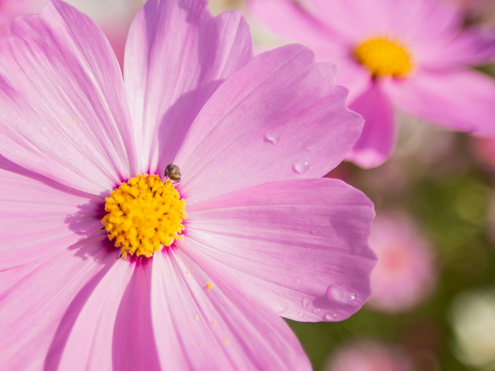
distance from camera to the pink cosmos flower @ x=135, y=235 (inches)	3
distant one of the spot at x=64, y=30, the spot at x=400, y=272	spot at x=400, y=272
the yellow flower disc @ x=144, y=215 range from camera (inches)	3
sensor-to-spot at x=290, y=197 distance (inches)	3
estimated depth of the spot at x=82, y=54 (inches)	3
